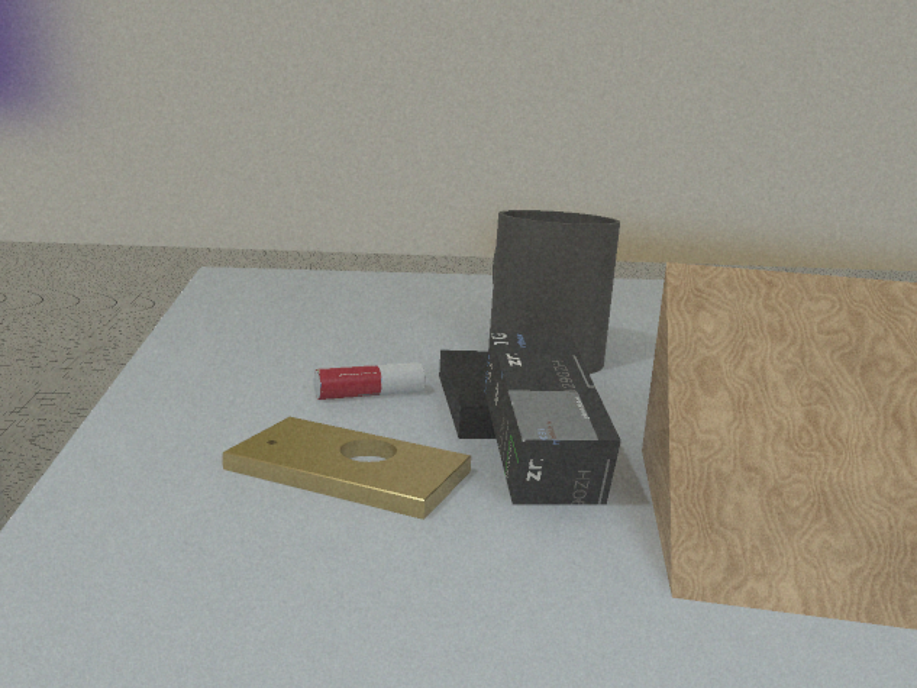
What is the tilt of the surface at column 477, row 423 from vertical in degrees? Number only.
0
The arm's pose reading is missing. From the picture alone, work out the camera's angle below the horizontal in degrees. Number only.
15
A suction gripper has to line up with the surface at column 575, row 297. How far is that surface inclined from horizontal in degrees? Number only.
90
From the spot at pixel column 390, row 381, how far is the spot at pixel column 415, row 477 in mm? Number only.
131
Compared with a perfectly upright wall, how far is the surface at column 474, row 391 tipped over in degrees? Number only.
90
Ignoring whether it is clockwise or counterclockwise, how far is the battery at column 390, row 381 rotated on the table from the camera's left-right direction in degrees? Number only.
23
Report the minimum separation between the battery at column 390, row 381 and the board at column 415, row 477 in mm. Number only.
46
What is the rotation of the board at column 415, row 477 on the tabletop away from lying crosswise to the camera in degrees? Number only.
22
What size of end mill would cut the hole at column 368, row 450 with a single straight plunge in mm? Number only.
27
